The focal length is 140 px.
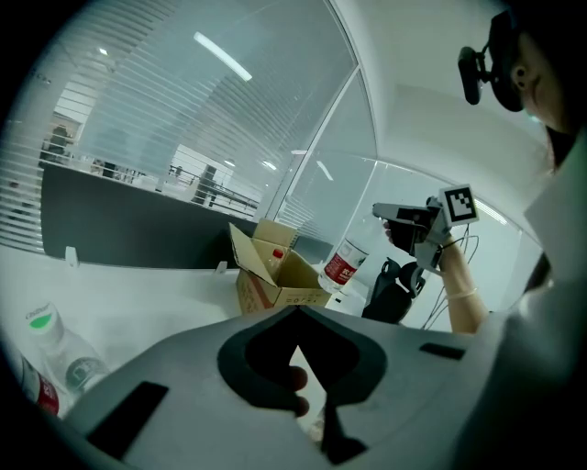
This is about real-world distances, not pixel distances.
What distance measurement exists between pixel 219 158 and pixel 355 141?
113.6 cm

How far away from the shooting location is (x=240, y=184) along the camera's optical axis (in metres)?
0.532

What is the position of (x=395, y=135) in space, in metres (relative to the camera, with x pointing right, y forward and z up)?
(1.274, 1.302, 1.287)

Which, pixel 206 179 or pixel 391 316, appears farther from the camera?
pixel 391 316

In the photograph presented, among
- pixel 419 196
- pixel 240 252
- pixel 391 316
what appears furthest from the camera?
pixel 419 196

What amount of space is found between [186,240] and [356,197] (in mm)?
1707

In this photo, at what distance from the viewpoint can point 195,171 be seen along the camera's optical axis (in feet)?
1.268

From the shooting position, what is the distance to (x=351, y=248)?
26.9 cm

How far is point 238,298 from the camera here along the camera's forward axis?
1.489 feet

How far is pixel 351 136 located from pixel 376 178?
948 millimetres

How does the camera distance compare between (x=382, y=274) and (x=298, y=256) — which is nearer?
(x=298, y=256)

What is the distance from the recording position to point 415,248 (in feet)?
0.680

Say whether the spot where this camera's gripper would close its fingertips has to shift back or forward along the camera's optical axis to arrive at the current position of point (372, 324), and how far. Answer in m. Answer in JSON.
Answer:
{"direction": "back", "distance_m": 0.044}

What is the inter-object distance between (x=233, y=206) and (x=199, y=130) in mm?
311

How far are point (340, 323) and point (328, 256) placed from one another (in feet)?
5.361

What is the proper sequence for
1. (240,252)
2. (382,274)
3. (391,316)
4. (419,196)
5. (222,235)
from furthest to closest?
1. (419,196)
2. (382,274)
3. (391,316)
4. (222,235)
5. (240,252)

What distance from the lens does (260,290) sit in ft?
1.057

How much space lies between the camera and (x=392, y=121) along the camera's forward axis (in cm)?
116.7

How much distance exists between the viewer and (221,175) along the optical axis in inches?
18.07

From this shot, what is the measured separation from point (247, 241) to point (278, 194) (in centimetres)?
37.8

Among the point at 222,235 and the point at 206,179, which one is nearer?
the point at 206,179

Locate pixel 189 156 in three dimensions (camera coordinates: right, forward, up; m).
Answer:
(-0.348, 0.350, 0.261)

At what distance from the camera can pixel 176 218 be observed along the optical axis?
1.132 ft

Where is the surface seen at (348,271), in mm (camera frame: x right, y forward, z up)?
(112, 282, -76)

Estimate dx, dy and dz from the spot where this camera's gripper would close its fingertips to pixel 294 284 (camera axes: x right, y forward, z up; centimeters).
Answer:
(-1.2, 41.8, -13.6)

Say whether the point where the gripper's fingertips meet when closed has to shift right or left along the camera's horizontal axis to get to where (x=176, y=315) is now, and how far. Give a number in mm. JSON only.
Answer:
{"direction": "left", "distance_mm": 316}

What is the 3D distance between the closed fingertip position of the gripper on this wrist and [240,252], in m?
0.206
